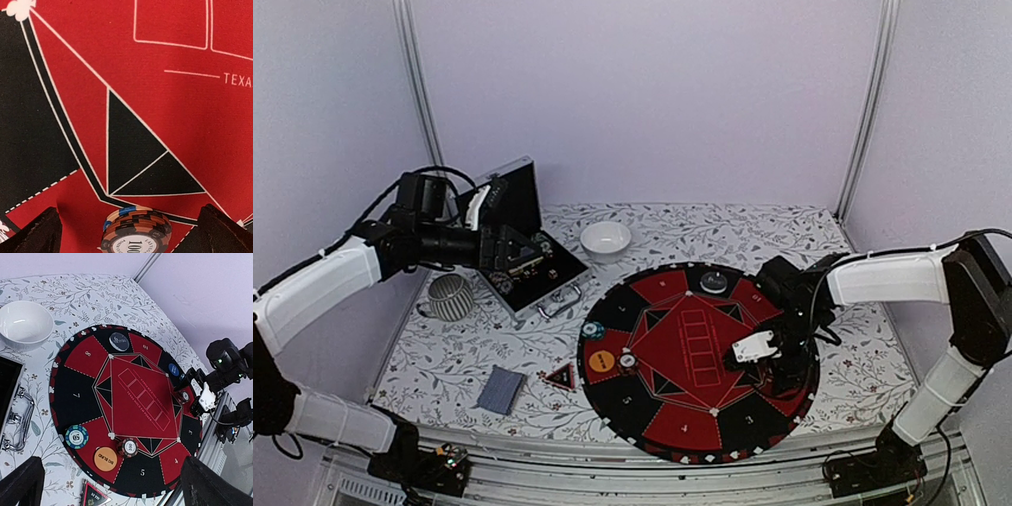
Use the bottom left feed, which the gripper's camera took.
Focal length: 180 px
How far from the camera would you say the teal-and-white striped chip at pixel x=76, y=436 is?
Approx. 300 mm.

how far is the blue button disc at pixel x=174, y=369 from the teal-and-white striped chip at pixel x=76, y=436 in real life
Approx. 411 mm.

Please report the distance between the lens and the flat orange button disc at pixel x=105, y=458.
Approx. 322 mm.

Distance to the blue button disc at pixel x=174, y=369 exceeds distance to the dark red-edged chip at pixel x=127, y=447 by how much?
Approx. 259 mm.

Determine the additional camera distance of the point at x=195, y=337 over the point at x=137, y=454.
Approx. 437 mm.

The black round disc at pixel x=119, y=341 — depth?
Approx. 504 mm.

